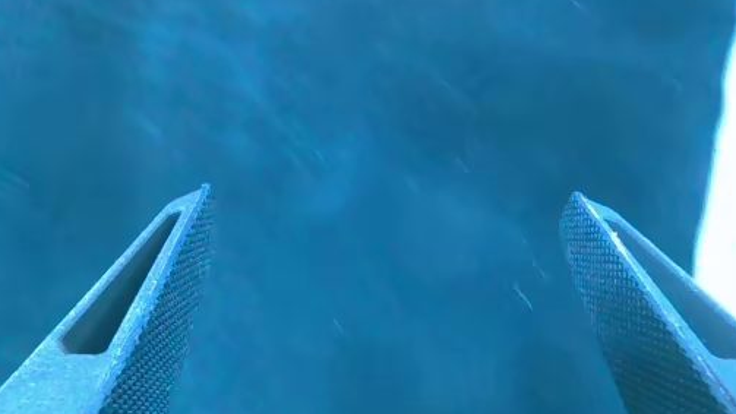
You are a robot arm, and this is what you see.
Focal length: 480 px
[request] quick q: pixel (602,234) farther from cam than pixel (667,230)? True or false?
[reply] False
[request] quick q: pixel (309,274) farther from cam than pixel (727,136)? True or false?
[reply] False
[request] Range to pixel (394,0)?
[reply] Approximately 27.8 cm
[request] Tell me how far into the scene pixel (163,164) sits, measured from the camera.
[reply] Approximately 25.7 cm
[request] Tell me the distance between the camera and pixel (487,136).
[reply] Approximately 28.8 cm
